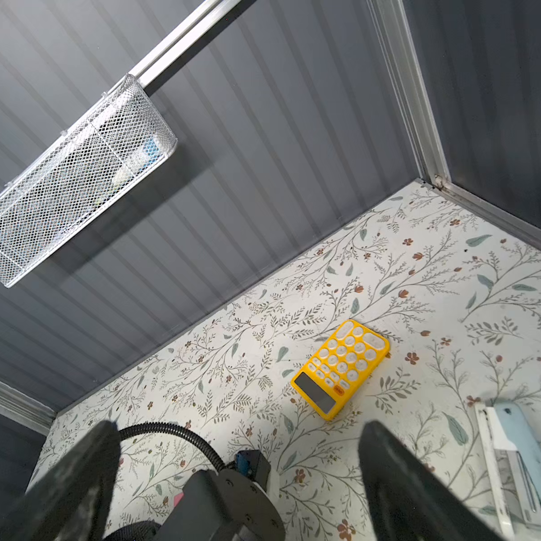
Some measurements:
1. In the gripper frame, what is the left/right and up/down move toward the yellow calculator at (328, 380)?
13.3 centimeters right, 25.3 centimeters down
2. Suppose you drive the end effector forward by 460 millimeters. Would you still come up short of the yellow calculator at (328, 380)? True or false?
false
